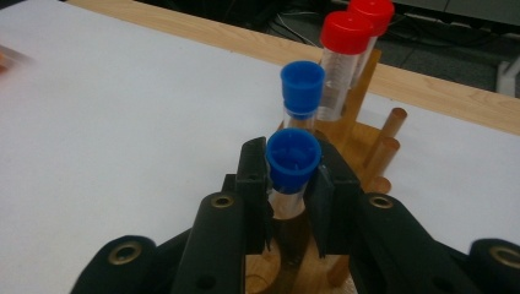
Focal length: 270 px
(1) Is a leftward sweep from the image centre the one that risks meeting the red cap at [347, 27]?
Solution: no
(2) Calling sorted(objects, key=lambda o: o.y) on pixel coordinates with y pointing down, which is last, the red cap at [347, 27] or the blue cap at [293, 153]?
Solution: the blue cap
